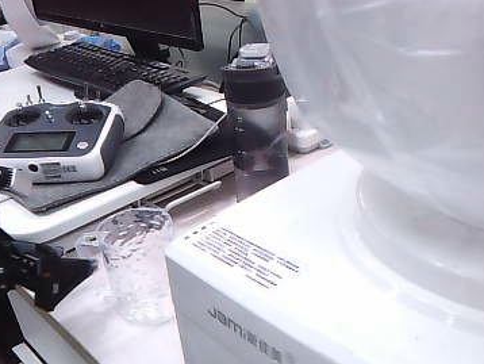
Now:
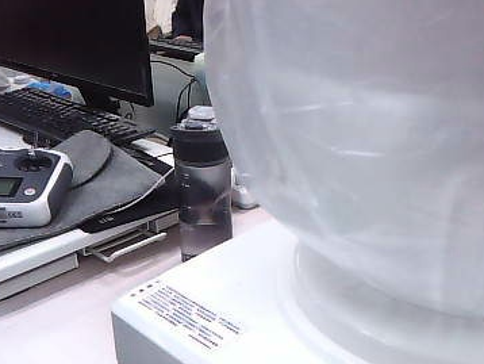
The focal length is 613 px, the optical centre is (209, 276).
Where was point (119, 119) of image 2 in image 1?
[169, 67]
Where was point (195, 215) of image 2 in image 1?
[250, 161]
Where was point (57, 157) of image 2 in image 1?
[108, 109]
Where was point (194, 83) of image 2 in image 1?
[245, 23]
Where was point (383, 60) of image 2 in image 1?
out of view
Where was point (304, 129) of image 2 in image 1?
[367, 32]
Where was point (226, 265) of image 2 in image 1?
[283, 203]
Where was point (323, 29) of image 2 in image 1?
out of view
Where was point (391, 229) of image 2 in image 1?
[469, 141]
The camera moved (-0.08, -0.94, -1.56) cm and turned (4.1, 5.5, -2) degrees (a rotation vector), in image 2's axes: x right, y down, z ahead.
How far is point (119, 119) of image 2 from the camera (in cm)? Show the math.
Same point in image 1: (169, 67)
Lens distortion: small
With the camera's turn undone = (169, 67) rotated by (-4.1, -5.5, 2) degrees = (117, 111)
Disparity in y = 111 - 119 = -8 px, too small to triangulate
Estimated depth ≈ 110.2 cm
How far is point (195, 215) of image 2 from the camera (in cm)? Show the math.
Same point in image 1: (250, 161)
Lens distortion: small
With the camera's turn undone = (250, 161) rotated by (-4.1, -5.5, 2) degrees = (194, 207)
Disparity in y = 207 - 215 = -8 px, too small to triangulate
Estimated depth ≈ 77.1 cm
